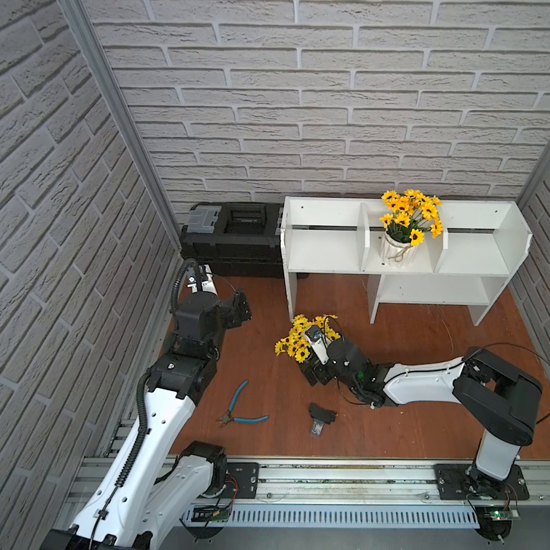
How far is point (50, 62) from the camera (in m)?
0.666
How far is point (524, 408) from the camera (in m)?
0.484
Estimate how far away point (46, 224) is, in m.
0.653
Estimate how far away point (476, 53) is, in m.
0.793
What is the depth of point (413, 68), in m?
0.814
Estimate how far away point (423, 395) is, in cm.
58.1
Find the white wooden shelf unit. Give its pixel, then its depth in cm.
(480, 244), 90.2 cm
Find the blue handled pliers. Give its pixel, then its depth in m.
(228, 418), 0.840 m
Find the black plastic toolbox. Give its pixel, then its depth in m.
(226, 239), 1.016 m
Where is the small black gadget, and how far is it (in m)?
(320, 418), 0.835 m
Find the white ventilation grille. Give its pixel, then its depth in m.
(363, 516), 0.720 m
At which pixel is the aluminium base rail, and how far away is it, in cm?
(318, 482), 77.1 cm
